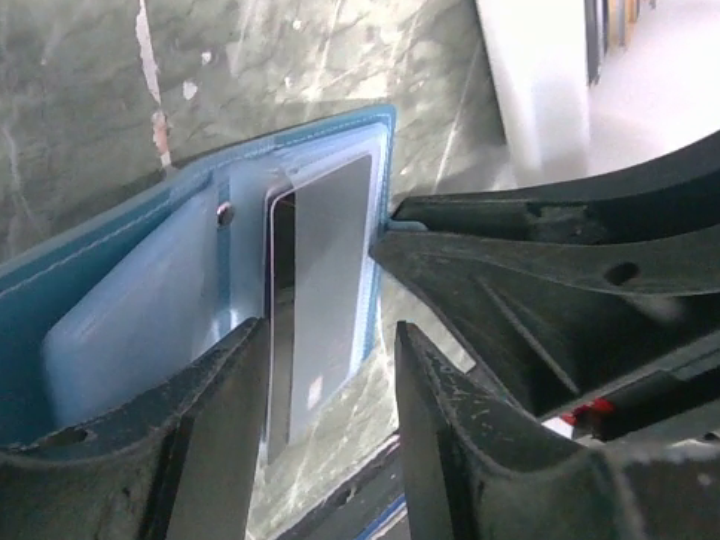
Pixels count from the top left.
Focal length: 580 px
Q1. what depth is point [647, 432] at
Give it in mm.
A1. 173

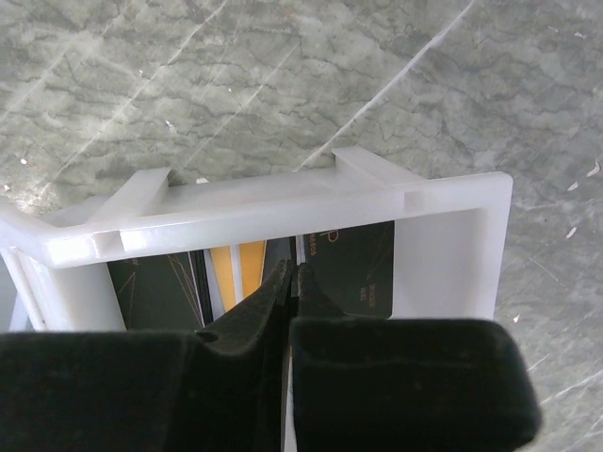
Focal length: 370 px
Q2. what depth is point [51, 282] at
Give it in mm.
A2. 136

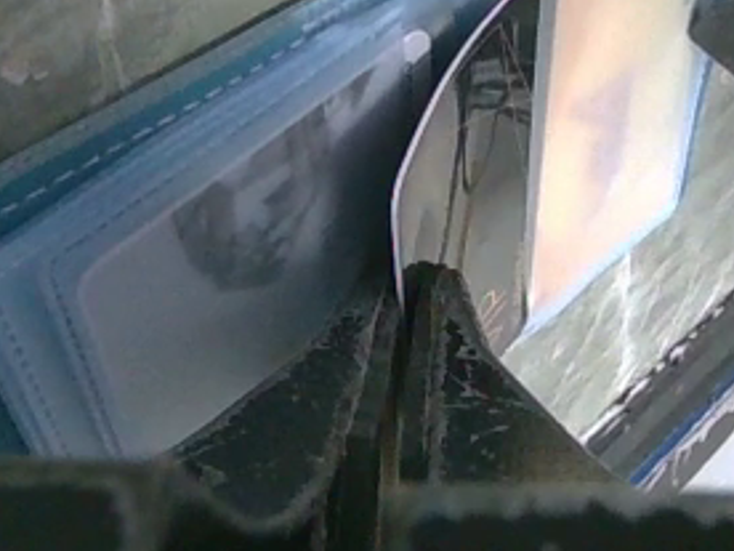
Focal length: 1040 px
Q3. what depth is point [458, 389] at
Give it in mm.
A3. 97

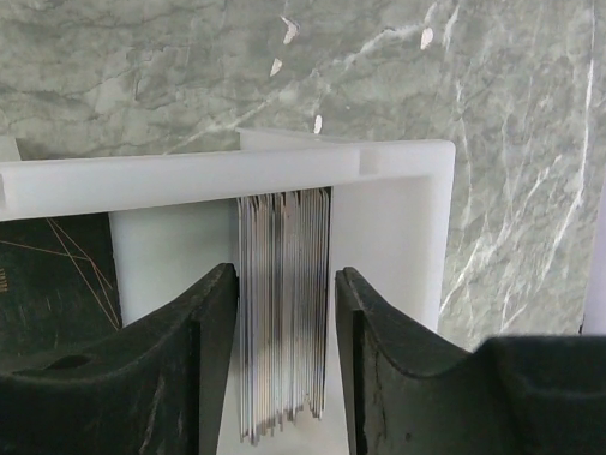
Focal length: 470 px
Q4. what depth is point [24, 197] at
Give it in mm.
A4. 89

